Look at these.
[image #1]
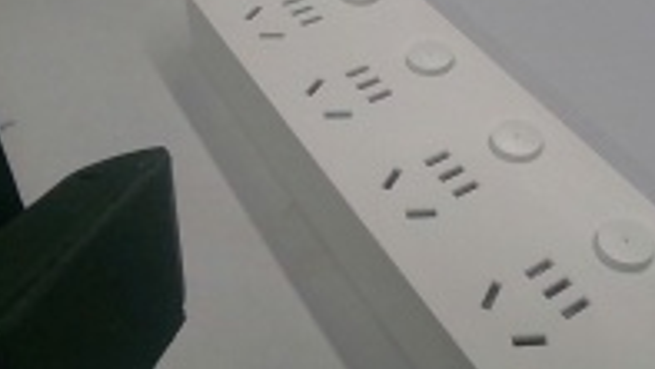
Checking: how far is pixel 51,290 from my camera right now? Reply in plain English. The depth is 6.9 centimetres.
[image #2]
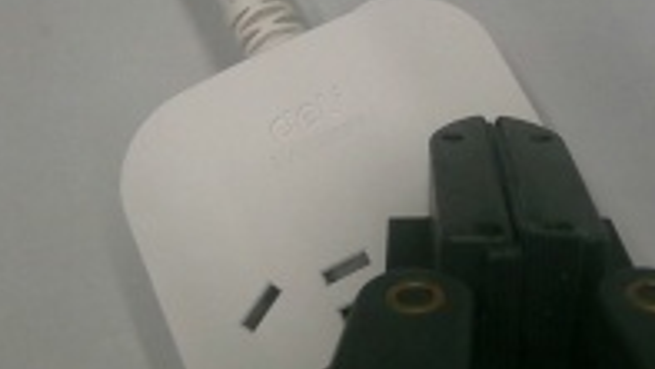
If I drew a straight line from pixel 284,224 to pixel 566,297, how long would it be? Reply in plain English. Just about 5.6 centimetres.
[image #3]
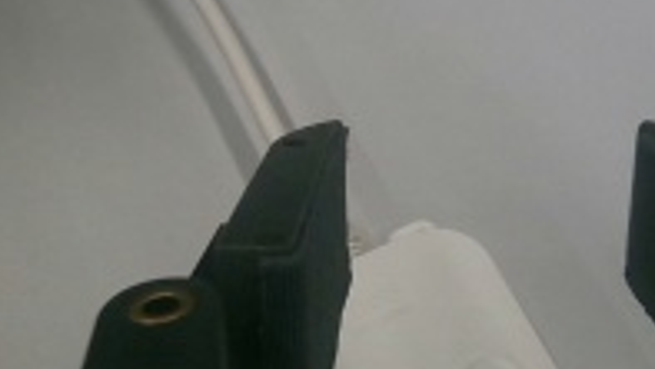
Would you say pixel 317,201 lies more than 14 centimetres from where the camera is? nope
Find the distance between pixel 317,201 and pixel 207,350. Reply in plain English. Straight line: 2.5 centimetres.
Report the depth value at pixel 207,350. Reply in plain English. Maybe 6.3 centimetres.
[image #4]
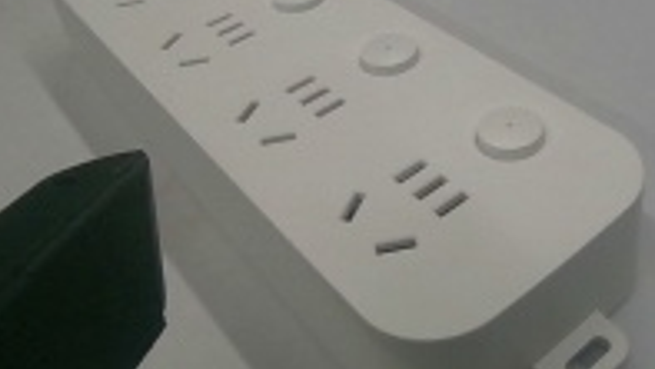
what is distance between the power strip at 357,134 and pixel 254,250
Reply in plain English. roughly 3.5 centimetres
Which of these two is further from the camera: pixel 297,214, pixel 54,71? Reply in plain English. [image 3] Pixel 54,71.
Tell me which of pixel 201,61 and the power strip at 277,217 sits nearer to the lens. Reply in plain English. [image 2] The power strip at 277,217, it seems.
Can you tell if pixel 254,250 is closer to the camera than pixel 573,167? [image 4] nope
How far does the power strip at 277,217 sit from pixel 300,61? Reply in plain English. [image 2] Best guess: 2.7 centimetres.
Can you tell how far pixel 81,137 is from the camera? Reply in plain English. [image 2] Approximately 15.9 centimetres.
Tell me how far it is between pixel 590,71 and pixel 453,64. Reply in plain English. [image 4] About 6.5 centimetres, straight-line.
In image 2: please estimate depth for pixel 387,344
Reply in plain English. It's about 6.2 centimetres away.
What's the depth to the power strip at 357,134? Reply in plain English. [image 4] It's about 16.0 centimetres away.
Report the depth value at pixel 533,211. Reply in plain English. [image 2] It's 7.6 centimetres away.
